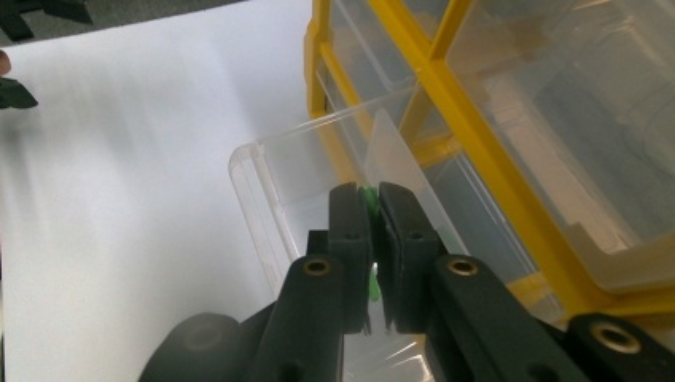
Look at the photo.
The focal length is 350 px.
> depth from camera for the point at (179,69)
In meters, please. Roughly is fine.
0.42 m
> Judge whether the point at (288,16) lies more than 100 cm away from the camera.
No
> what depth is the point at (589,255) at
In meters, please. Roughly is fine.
0.12 m
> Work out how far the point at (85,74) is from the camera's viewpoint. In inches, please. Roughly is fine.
16 in
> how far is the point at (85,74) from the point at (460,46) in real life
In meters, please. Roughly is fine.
0.44 m
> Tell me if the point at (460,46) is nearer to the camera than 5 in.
No
